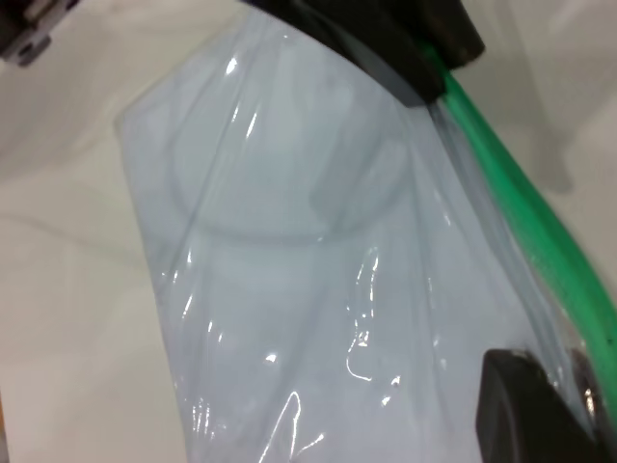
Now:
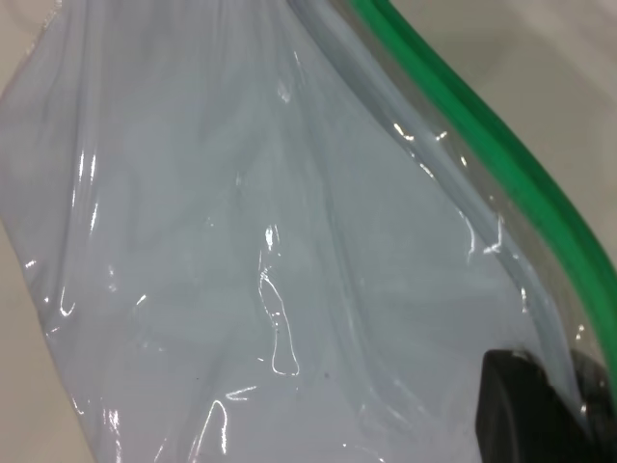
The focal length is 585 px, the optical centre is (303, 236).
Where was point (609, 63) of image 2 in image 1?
out of view
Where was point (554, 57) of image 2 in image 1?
out of view
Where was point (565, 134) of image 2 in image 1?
out of view
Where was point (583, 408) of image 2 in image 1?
on the gripper
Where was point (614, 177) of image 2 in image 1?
out of view
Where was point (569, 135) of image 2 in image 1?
out of view
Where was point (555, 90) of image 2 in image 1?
out of view
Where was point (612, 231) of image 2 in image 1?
out of view
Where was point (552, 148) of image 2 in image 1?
out of view
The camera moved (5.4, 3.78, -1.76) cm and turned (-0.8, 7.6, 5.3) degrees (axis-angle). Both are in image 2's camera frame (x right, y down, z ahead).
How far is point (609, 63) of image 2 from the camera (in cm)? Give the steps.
Match in image 1: out of view, so can't triangulate
Depth: about 20.3 cm
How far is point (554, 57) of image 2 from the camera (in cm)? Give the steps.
Match in image 1: out of view, so can't triangulate
Depth: about 21.1 cm
